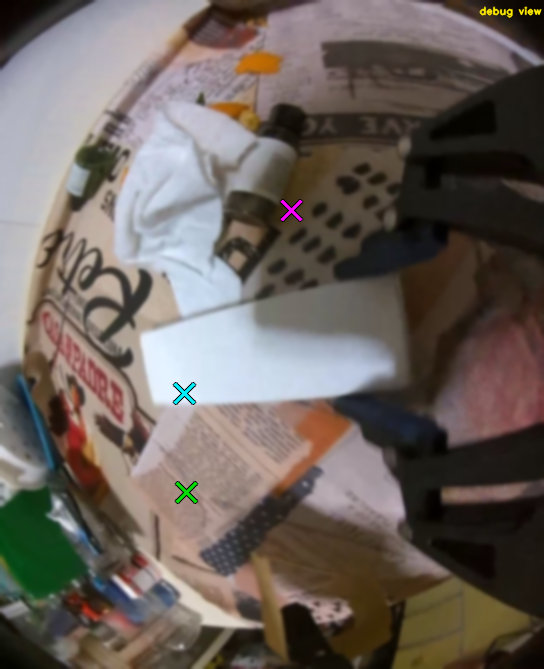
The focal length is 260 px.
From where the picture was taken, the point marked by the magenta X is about 5.1 inches away.
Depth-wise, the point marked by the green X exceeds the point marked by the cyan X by 1.3 inches.
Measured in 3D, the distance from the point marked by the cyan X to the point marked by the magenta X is 5.0 inches.
